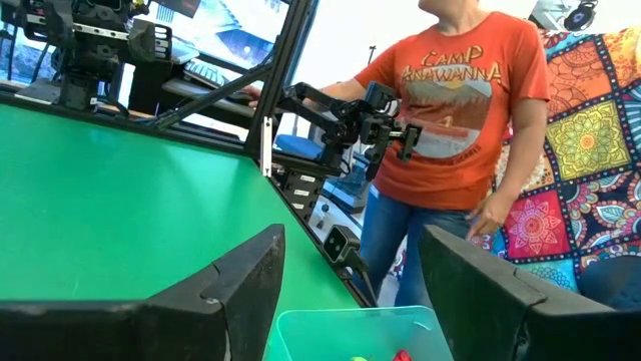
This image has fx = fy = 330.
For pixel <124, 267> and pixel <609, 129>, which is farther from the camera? pixel <609, 129>
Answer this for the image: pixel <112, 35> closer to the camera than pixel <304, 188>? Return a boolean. true
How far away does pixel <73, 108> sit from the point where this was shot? 60.1 cm
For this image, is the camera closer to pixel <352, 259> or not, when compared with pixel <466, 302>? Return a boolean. false
